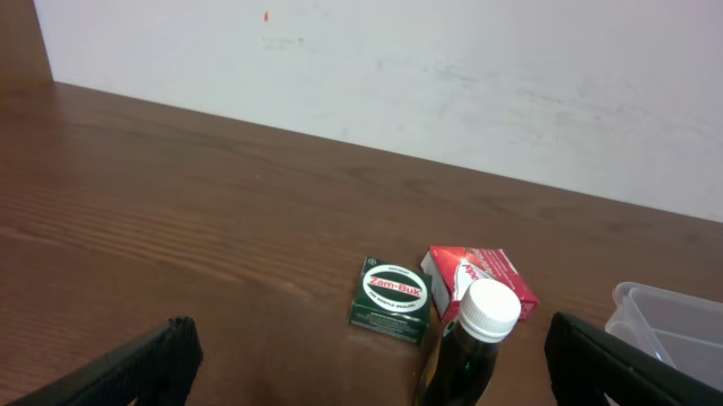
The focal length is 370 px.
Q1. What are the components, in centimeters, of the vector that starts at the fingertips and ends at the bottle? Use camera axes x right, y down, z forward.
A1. (5.3, 6.3, 11.1)

